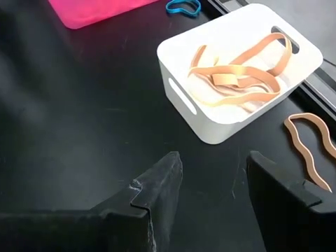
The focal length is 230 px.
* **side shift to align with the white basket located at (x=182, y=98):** Left: 0.027 m
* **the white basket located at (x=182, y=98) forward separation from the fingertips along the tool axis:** 0.181 m
